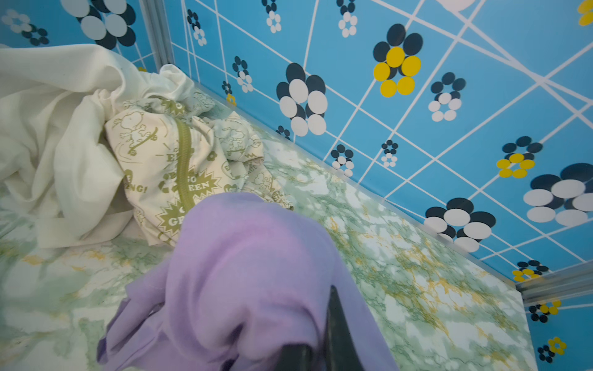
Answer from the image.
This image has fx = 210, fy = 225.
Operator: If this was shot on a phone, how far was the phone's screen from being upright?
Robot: approximately 51°
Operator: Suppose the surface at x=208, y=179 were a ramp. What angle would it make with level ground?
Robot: approximately 22°
